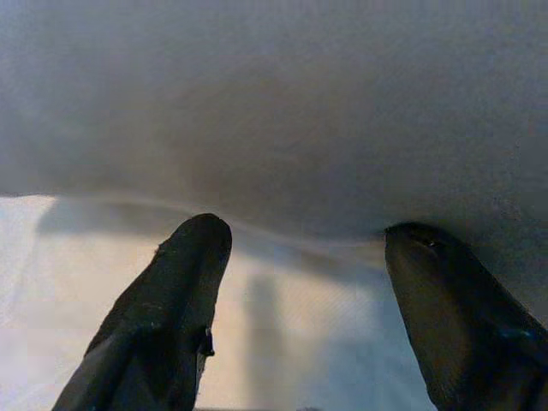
Operator: Need depth of the surface at <376, 99> from the camera.
Robot: 2.7 in
Operator: How far is the surface at <150, 274> away from the surface at <392, 272>?
Robot: 2.3 in
Operator: Which of the surface at <240, 14> and the surface at <392, 272> is the camera farther from?
Robot: the surface at <392, 272>
Operator: Which is further into the scene, the surface at <15, 244> or the surface at <150, 274>?
Robot: the surface at <15, 244>
Operator: Find the depth of the surface at <7, 354>.
Robot: 8.3 in
Operator: Report the depth value at the surface at <510, 111>.
Robot: 2.5 in
Operator: If I drew a straight line from the surface at <7, 354> to the surface at <376, 99>, how long would it be?
Robot: 10.2 in
